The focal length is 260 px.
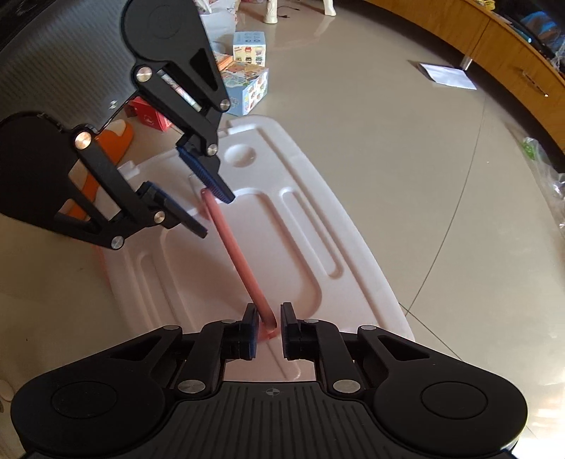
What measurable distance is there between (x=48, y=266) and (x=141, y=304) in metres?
0.366

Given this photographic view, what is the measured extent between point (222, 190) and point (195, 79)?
0.073m

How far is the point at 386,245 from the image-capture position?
0.399 metres

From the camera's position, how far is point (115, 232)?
11.5 centimetres

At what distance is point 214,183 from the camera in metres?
0.156

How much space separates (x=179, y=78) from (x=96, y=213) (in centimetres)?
7.8

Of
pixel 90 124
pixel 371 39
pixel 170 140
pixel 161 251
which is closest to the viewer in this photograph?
pixel 90 124

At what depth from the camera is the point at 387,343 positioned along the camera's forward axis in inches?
3.17

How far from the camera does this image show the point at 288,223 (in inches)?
7.10

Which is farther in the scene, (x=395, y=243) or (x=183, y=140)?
(x=395, y=243)

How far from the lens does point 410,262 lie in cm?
39.1

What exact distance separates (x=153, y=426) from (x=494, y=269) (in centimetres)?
60.4

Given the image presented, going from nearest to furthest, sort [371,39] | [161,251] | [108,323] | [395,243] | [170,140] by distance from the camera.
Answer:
[161,251]
[108,323]
[395,243]
[170,140]
[371,39]

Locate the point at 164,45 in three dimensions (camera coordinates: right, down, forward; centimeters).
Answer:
(-4.7, -9.0, 8.5)

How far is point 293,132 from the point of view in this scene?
1.552 feet

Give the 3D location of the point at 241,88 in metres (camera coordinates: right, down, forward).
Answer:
(-0.049, -0.286, 0.414)

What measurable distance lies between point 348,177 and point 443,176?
23.9 centimetres

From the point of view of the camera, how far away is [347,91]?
0.534m

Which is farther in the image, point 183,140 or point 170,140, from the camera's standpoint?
point 170,140

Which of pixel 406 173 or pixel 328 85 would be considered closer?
pixel 406 173

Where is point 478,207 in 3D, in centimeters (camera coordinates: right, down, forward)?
(46.6, -8.6, 44.3)

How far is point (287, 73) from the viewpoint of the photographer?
0.546m

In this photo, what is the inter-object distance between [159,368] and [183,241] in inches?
5.00
